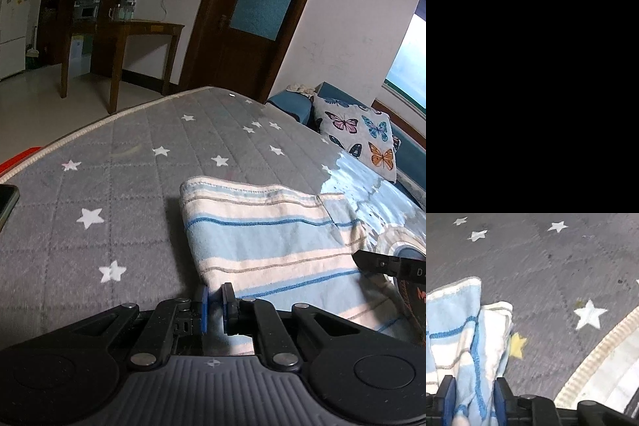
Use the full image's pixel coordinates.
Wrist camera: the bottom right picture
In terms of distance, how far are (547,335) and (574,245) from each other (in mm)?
117

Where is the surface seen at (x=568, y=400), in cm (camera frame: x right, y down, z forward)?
(2.4, 5.0, 16.7)

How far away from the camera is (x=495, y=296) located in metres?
0.244

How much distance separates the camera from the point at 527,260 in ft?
0.898

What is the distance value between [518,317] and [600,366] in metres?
0.079

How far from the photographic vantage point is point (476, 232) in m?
0.340

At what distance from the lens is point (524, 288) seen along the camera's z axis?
0.246m

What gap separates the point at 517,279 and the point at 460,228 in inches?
6.44

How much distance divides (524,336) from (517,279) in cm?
6.9

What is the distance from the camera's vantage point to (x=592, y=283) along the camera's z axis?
23.4cm

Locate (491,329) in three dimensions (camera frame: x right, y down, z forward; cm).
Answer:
(-2.5, 0.6, 16.9)

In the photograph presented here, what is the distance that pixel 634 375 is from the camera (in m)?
0.171

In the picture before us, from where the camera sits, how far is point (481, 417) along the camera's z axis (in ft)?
0.446

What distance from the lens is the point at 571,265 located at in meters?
0.255

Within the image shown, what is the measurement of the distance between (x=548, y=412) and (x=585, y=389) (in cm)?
8.7

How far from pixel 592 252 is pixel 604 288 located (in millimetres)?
54

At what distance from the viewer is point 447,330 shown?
0.581 ft

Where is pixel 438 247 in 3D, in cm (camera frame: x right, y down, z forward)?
(-12.0, -9.4, 33.6)
